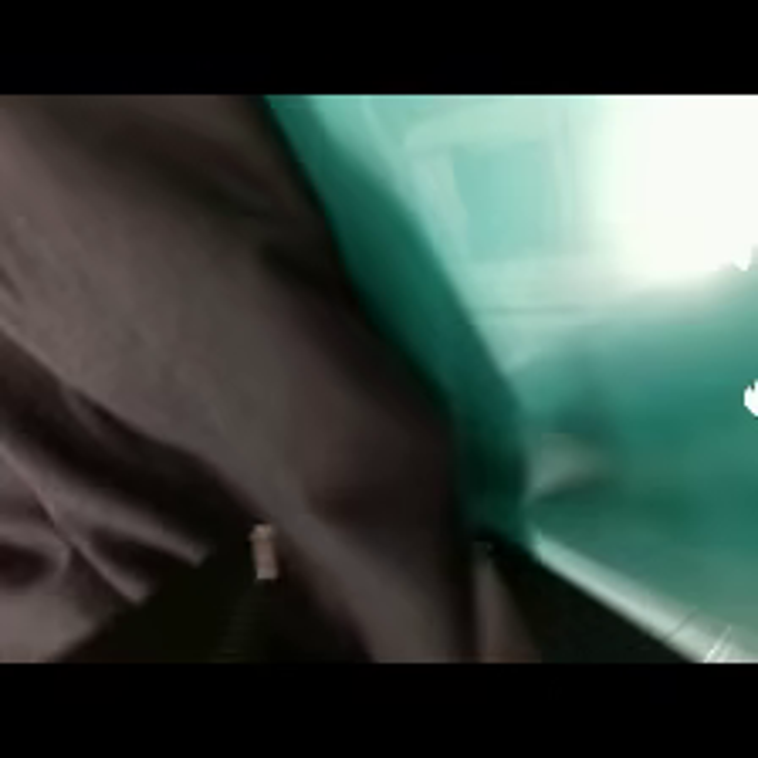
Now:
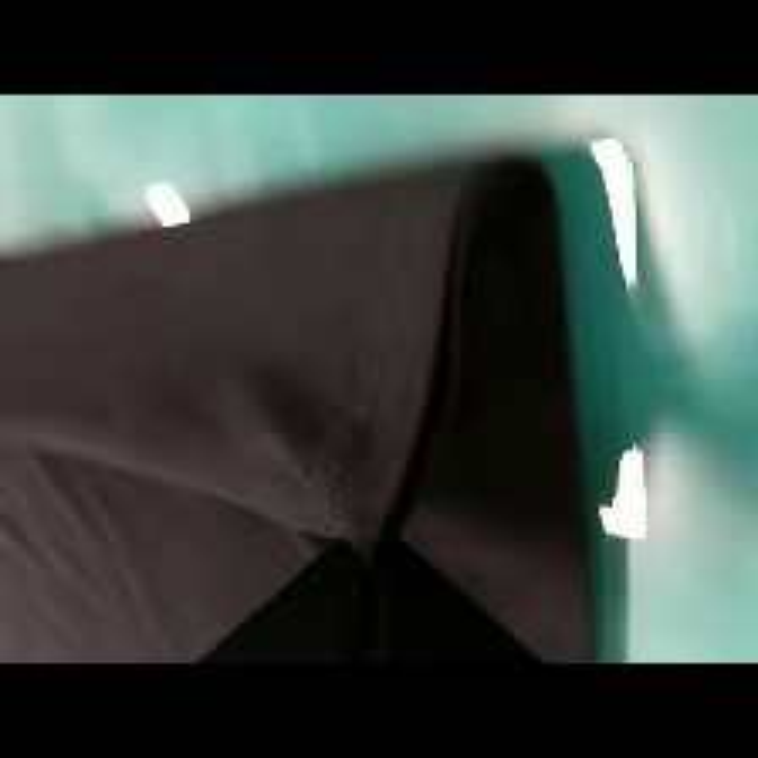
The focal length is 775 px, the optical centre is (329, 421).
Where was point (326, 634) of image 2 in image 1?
on the gripper
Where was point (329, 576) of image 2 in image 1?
on the gripper
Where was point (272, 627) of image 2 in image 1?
on the gripper
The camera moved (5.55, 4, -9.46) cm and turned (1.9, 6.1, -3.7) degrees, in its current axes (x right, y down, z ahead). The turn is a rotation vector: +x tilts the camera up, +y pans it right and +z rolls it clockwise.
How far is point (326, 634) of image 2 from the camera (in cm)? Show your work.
Match in image 1: it moves with the camera, so can't triangulate
Depth by eye ≈ 11.5 cm
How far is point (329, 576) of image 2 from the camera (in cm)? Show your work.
Match in image 1: it moves with the camera, so can't triangulate
Depth by eye ≈ 13.5 cm
